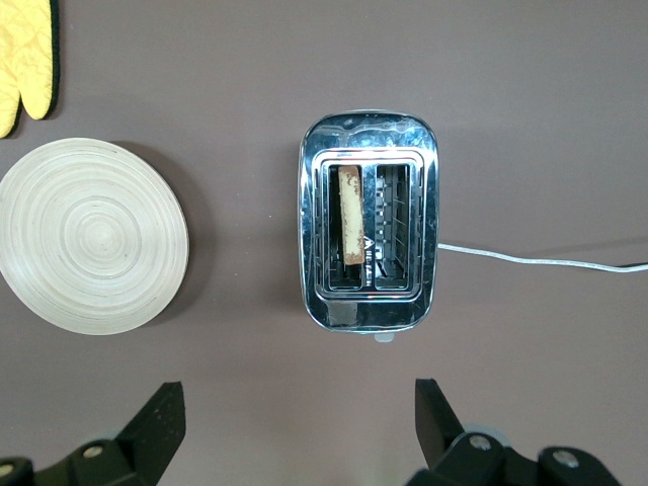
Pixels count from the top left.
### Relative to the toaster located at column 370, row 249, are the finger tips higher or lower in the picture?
The finger tips are lower in the picture.

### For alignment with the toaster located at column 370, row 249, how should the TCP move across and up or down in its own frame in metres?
In the wrist camera view, aligning the jaws with the toaster located at column 370, row 249 takes a move of 0.062m right and 0.022m up.

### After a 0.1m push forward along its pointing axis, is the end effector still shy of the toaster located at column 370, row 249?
yes

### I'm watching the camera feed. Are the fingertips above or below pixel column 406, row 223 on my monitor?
The fingertips appear below pixel column 406, row 223 in the shot.

